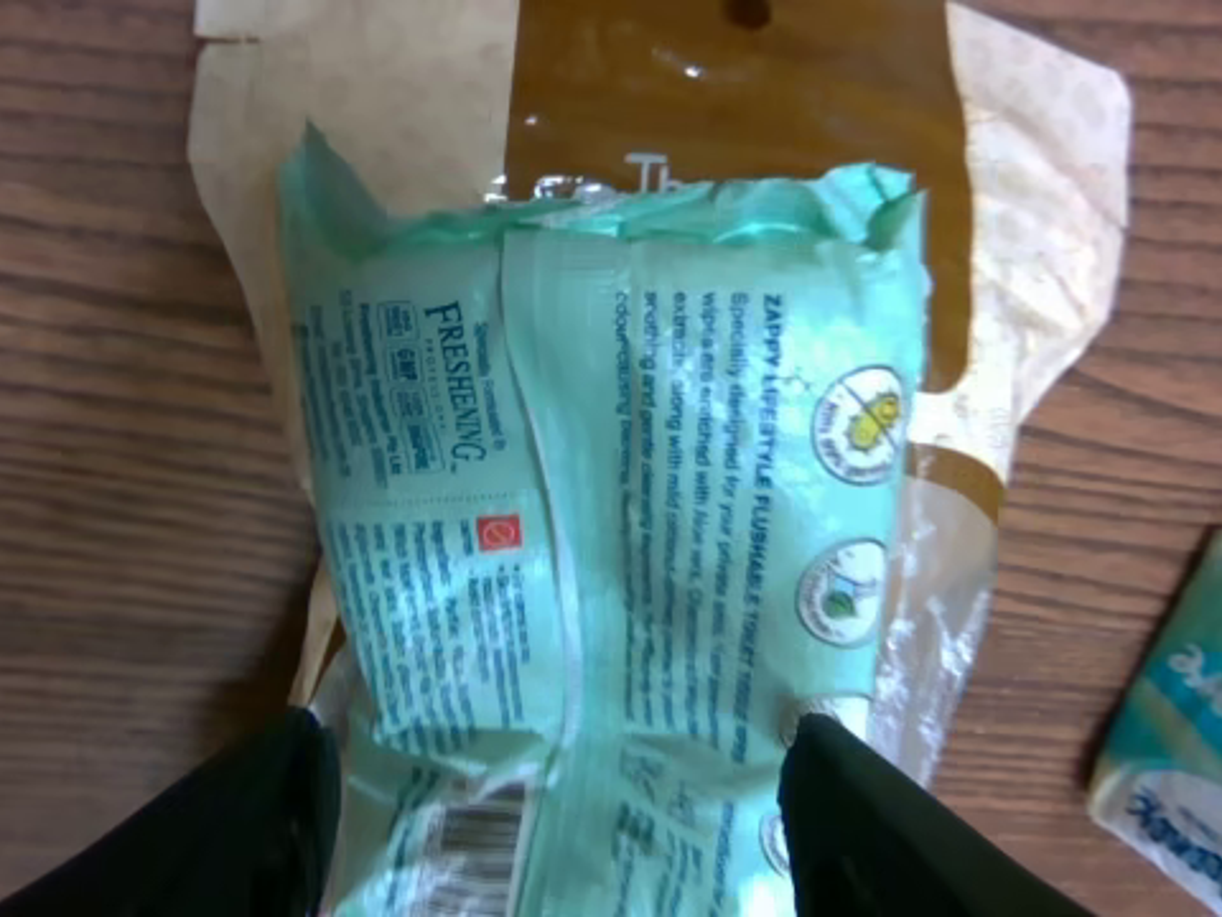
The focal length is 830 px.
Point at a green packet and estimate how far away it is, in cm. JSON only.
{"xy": [609, 373], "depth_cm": 8.6}
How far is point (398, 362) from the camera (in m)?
0.091
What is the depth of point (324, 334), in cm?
9.2
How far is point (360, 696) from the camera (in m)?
0.120
